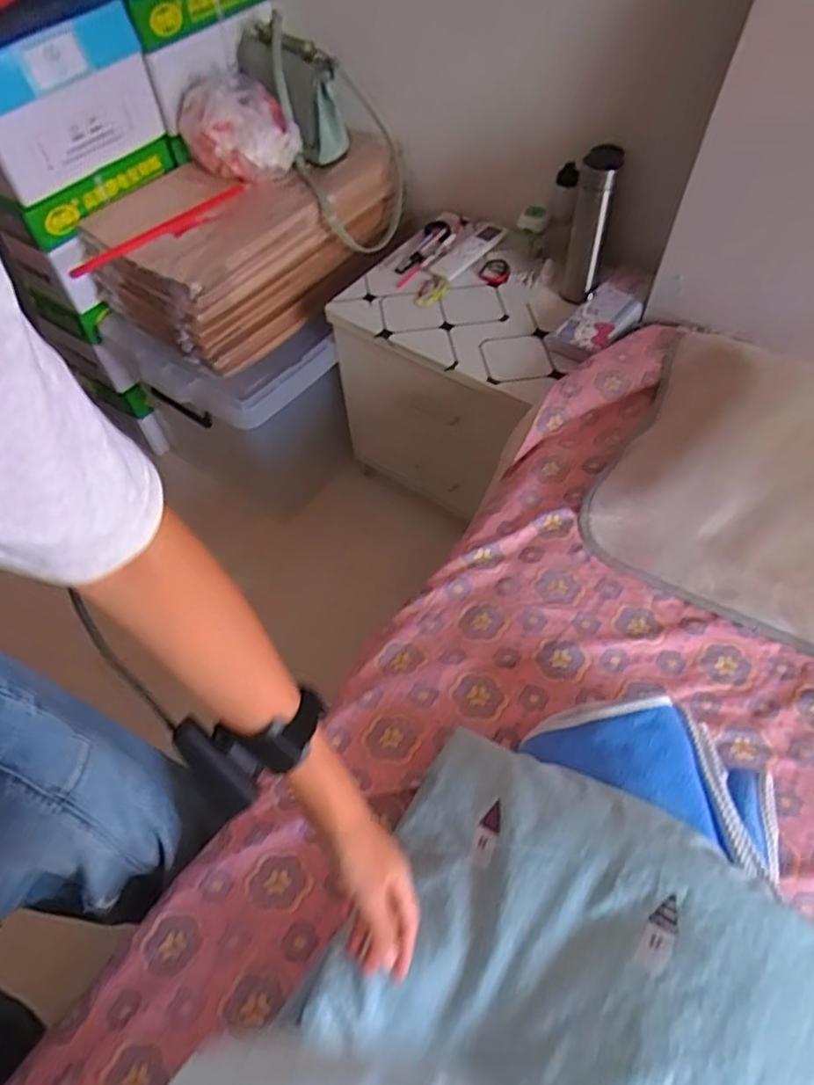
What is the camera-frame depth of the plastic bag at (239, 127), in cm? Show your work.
Edges: (178, 128), (298, 128)
Real size across the line of sight ≈ 23.5 cm
Size in pixels = 298 − 178 = 120 px
Focal length ≈ 640 px
Depth = focal length × real size / size in pixels = 640 × 23.5 / 120 = 125.3 cm
